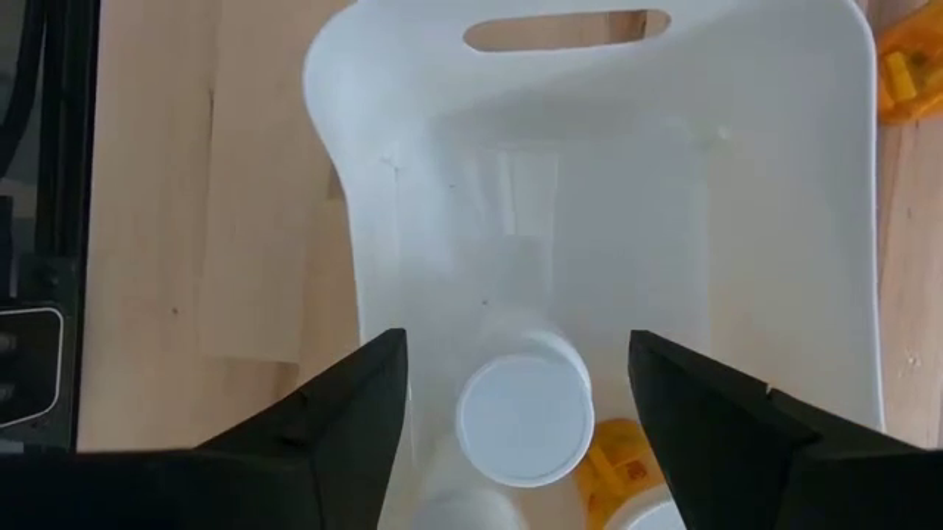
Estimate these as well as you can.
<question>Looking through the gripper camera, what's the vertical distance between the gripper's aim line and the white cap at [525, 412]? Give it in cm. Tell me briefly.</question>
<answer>A correction of 1.9 cm down.</answer>
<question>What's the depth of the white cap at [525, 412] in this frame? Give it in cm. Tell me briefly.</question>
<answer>It's roughly 11.6 cm from the lens.</answer>
